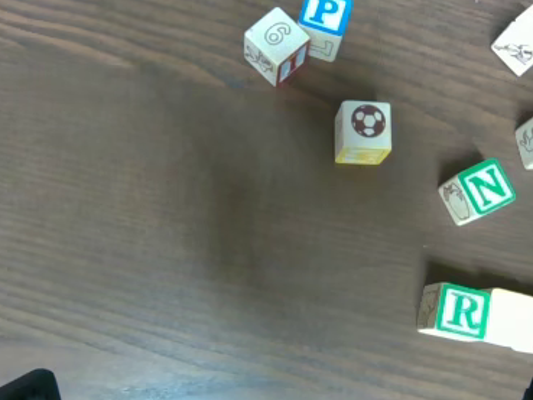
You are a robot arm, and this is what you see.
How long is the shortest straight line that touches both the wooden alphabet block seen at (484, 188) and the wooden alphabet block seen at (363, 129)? ~43 mm
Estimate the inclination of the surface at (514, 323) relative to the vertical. ~88 degrees
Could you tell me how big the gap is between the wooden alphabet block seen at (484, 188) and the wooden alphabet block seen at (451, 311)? ~43 mm
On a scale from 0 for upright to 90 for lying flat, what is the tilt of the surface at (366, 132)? ~89 degrees
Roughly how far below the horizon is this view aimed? ~75 degrees
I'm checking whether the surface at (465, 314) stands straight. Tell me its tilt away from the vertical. ~86 degrees
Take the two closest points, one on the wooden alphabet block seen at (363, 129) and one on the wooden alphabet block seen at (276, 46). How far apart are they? ~40 mm
